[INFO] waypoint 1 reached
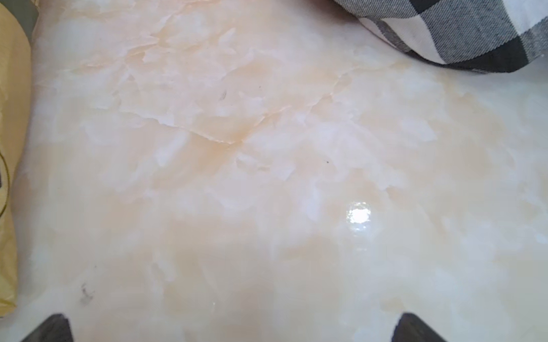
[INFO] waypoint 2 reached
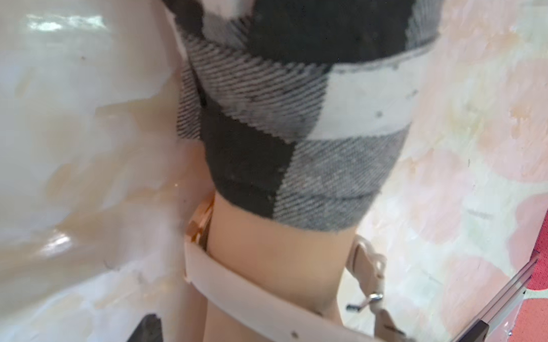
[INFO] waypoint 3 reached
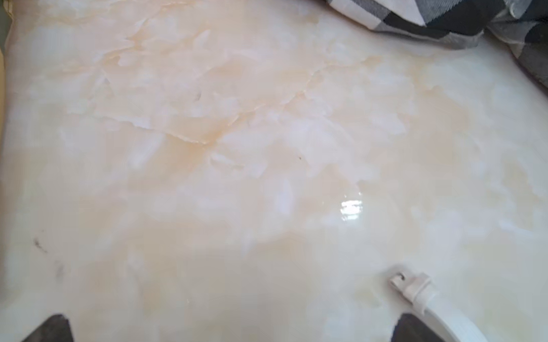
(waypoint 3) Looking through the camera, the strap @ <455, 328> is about 16 cm away.
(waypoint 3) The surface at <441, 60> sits 24 cm from the camera.
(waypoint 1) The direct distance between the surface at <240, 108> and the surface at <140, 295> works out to 11 cm.
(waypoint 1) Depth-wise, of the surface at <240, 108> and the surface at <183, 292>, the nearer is the surface at <183, 292>.
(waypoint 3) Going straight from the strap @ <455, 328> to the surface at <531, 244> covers 6 cm.
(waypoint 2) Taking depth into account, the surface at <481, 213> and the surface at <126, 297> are 33 cm apart.
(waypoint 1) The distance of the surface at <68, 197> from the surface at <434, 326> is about 17 cm.
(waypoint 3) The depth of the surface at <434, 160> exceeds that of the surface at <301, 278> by 4 cm.
